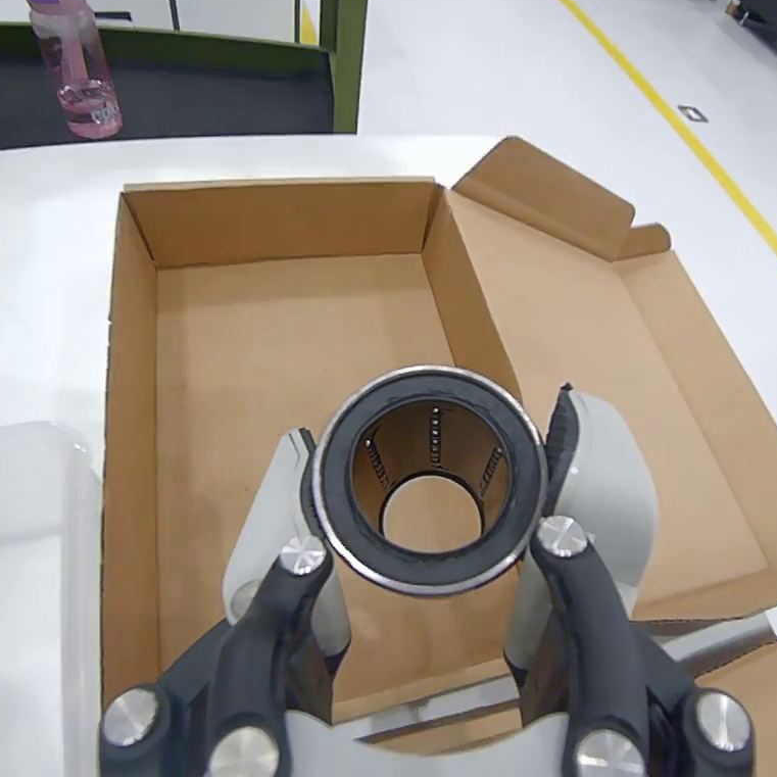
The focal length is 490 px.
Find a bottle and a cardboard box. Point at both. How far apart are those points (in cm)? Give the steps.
Bottle: pixel (63, 21), depth ~ 55.1 cm
Cardboard box: pixel (258, 302), depth ~ 35.7 cm
Gap across the image ~ 52.6 cm
Depth gap = 55.1 - 35.7 = 19.4 cm
Total distance = sqrt(gap across the image**2 + depth gap**2) = sqrt(52.6**2 + 19.4**2) = 56.1 cm
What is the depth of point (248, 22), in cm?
151.8
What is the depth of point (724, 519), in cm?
34.7
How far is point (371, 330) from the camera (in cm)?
36.4
